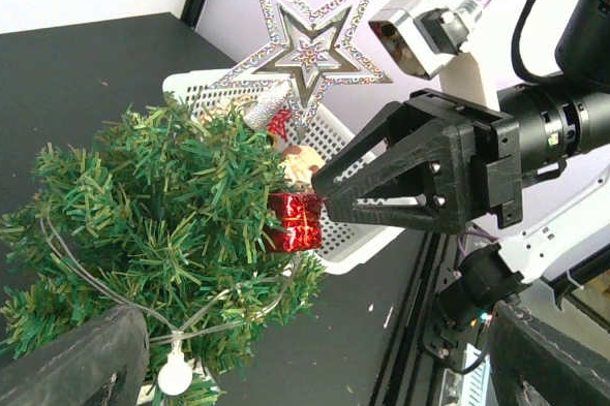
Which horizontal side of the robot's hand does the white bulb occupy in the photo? left
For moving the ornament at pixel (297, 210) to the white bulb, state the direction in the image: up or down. down
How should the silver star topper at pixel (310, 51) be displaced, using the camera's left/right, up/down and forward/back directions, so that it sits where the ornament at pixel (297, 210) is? left: 0.9 centimetres, down: 7.3 centimetres, forward: 5.3 centimetres
